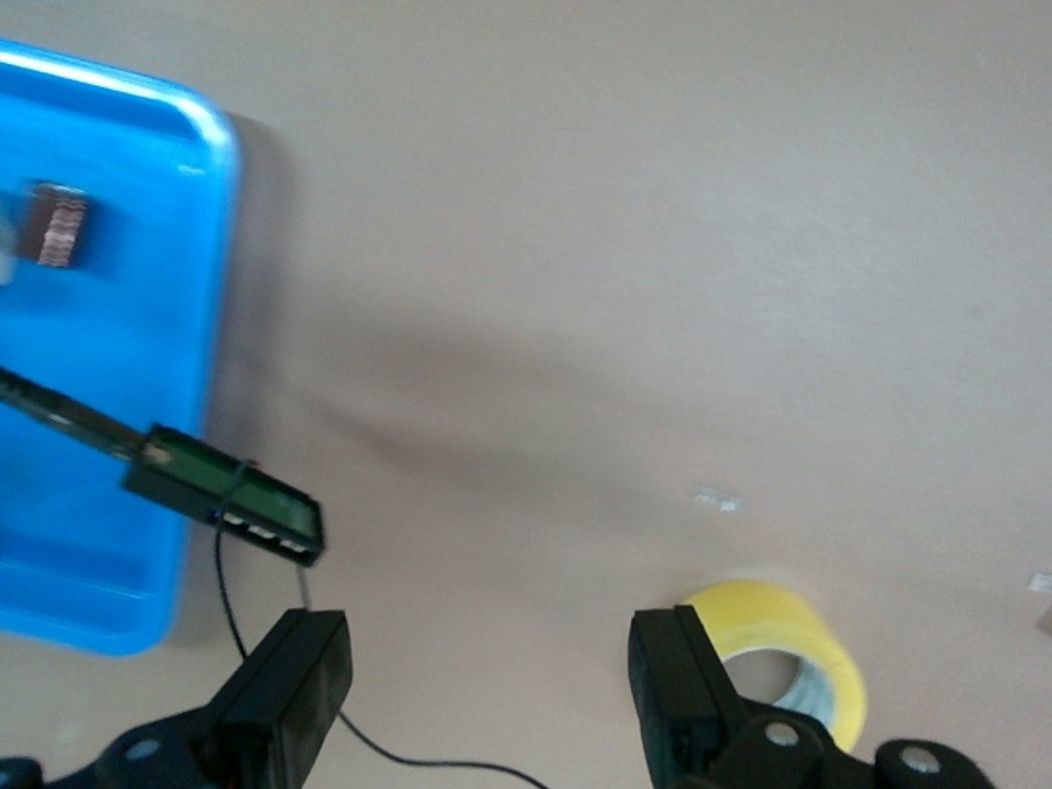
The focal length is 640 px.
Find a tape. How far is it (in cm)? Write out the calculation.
Pixel: (747, 615)
Edges: (712, 587), (865, 716)
Apparent size = sqrt((865 - 712)^2 + (716 - 587)^2) = 200 px
Real size ≈ 11.5 cm
Distance = focal length * real size / apparent size = 640 * 11.5 / 200 = 36.8 cm
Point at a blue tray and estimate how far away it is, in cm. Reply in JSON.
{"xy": [115, 329], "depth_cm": 37.6}
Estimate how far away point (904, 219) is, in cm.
34.0
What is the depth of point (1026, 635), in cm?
37.9
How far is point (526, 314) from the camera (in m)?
0.362
